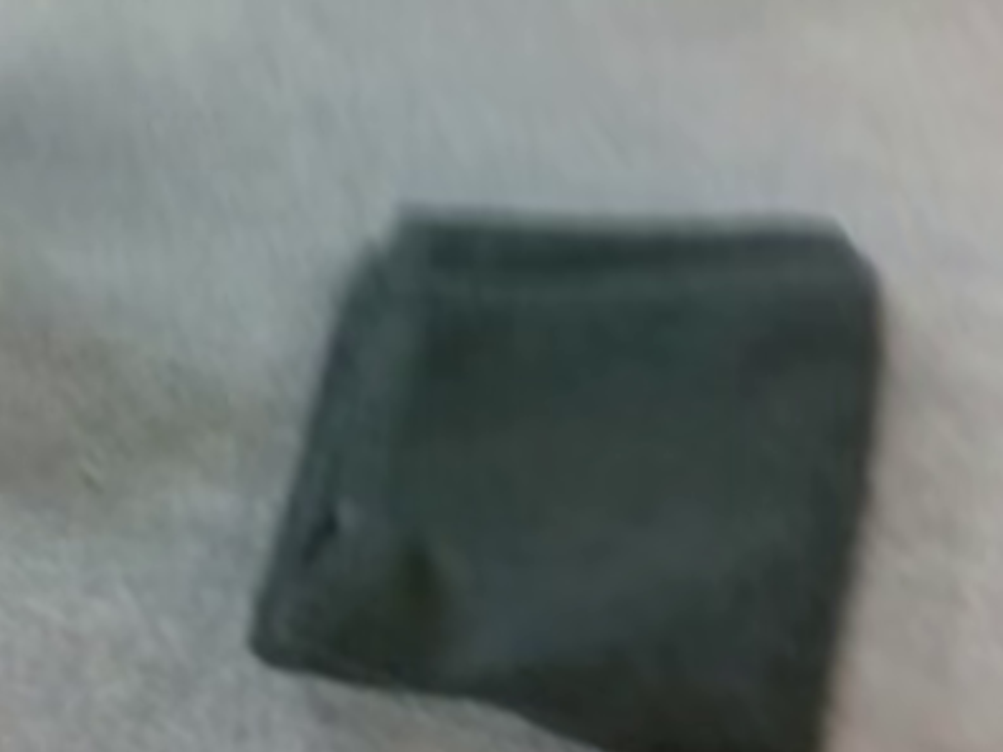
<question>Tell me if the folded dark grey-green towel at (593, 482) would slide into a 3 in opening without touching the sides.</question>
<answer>no</answer>
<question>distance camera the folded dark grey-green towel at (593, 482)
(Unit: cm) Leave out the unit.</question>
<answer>42.1</answer>
